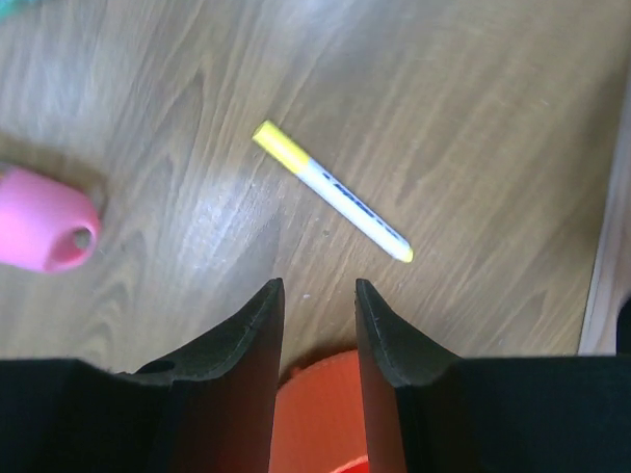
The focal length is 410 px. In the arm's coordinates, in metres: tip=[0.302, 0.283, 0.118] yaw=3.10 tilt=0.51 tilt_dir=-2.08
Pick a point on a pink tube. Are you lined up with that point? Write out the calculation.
Pink tube: pixel (49, 221)
Where the gripper would land: (284, 202)
Gap right in the image ≈ -0.106 m
Gap up in the image ≈ 0.014 m (measured in the arm's xy plane; from this camera angle, the point appears below the landing spot)
Image right, in the arm's axes = (cos(yaw), sin(yaw)) = (cos(3.10), sin(3.10)) = (-0.999, 0.042)
Image up, in the arm's axes = (-sin(yaw), cos(yaw)) = (-0.042, -0.999)
Move = gap right × image right + gap up × image up = -0.106 × (-0.999, 0.042) + 0.014 × (-0.042, -0.999) = (0.105, -0.018) m
New position = tip + move = (0.302, 0.283) + (0.105, -0.018) = (0.407, 0.265) m
Length of the move = √(0.105² + (-0.018)²) = 0.107 m
Lined up (within 0.02 m)? 0.107 ≥ 0.02, so no
